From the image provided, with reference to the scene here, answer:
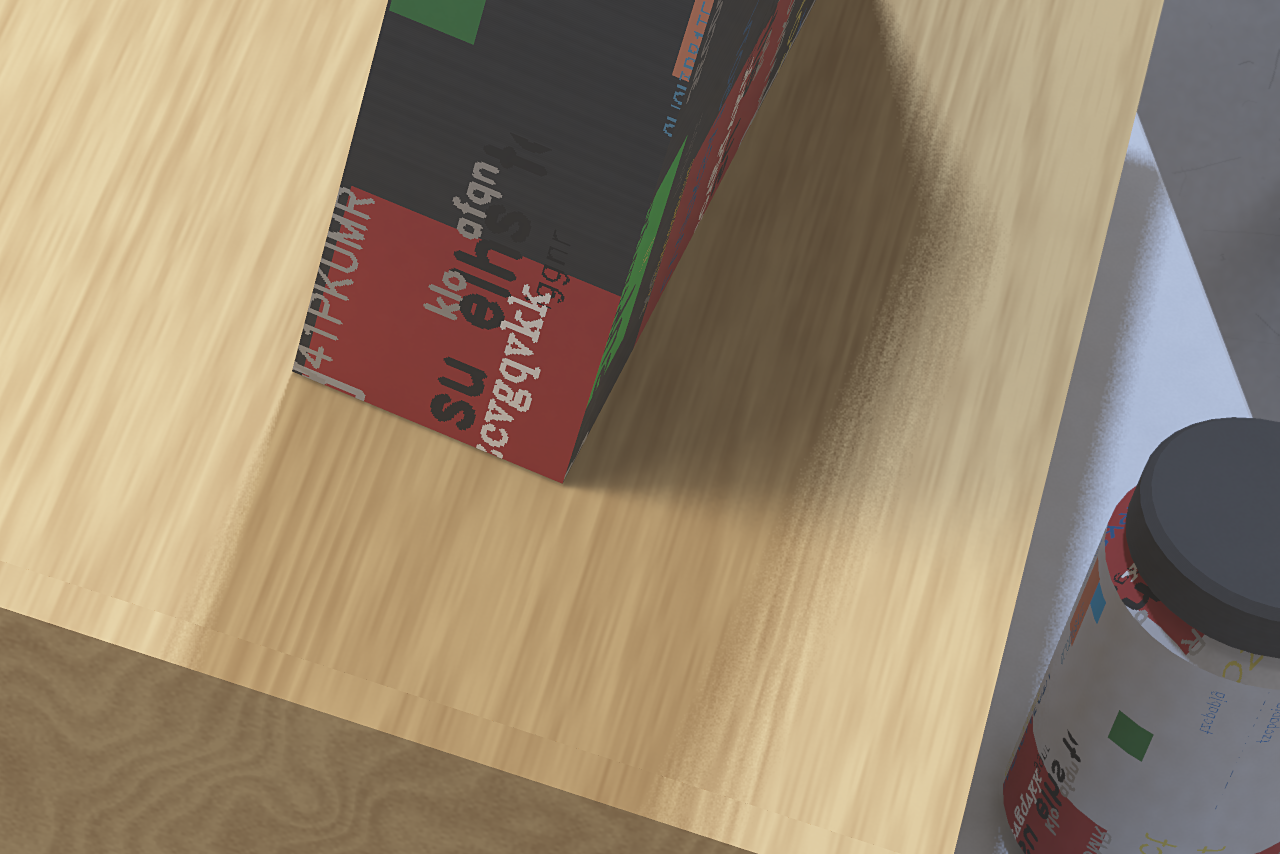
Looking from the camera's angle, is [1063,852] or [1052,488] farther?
[1052,488]

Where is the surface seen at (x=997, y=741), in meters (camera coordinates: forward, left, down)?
(1.301, -0.082, 0.072)

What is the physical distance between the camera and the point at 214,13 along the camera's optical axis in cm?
111.0

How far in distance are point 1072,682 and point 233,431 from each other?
0.273 meters

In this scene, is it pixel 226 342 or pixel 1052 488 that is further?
pixel 1052 488

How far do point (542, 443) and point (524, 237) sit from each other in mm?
48

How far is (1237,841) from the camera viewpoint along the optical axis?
124.5 cm

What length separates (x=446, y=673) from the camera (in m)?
1.004

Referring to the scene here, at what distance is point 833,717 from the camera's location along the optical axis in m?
1.017

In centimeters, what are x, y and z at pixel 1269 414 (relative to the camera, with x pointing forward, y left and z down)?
(247.4, -27.5, -0.5)

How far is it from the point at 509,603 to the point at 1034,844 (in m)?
0.279

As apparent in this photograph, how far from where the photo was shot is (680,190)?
1.035 m

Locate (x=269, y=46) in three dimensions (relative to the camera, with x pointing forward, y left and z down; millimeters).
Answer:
(1107, 72, -74)

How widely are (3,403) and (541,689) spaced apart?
11.2 cm

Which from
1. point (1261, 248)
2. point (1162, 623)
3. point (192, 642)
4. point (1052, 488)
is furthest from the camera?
point (1261, 248)

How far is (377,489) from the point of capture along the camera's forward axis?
103.1 cm

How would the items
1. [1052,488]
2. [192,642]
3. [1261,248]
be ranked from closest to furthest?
[192,642]
[1052,488]
[1261,248]

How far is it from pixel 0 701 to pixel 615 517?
0.118 metres

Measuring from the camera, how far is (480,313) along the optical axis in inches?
40.19

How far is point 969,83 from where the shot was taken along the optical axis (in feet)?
3.763

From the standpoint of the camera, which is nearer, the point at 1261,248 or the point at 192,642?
the point at 192,642

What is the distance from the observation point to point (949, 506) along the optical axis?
3.482 ft

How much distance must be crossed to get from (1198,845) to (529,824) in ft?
0.932
